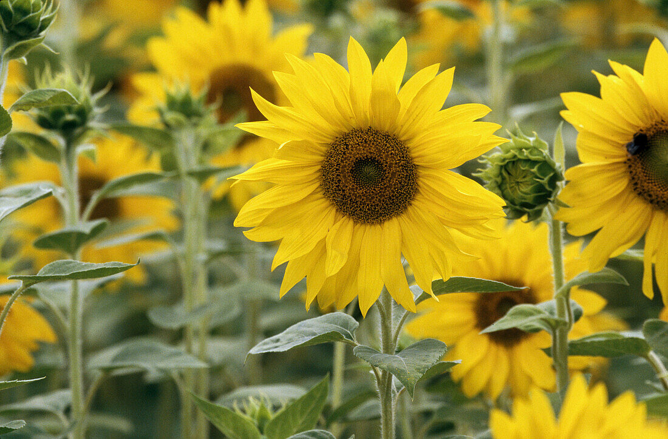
- How far off is the sunflower center disc seen at [368, 175] from whoever took this picture?
- Roughly 68.9 centimeters.
- Can you tell how far the out-of-focus yellow blossom seen at [487, 308] is from the camera?
- 83.4 centimeters.
- How far is the green stem seen at [561, 307] from where the picture was taken?
- Around 69.2 centimeters.
- I'd like the distance from the camera to the green leaf seen at [74, 271].
- Roughly 62.0 centimeters.
- From the camera, how far is the small sunflower bloom seen at [367, 176]?
- Its depth is about 69.0 centimeters.
- Would you say pixel [458, 217] or pixel [78, 141] is farther from the camera?
- Pixel [78, 141] sits farther back.
- the camera and pixel [322, 144] more than 100 centimeters apart? (yes/no)
- no
- is pixel [341, 165] closer than 100 centimeters to the camera
(yes/no)
- yes
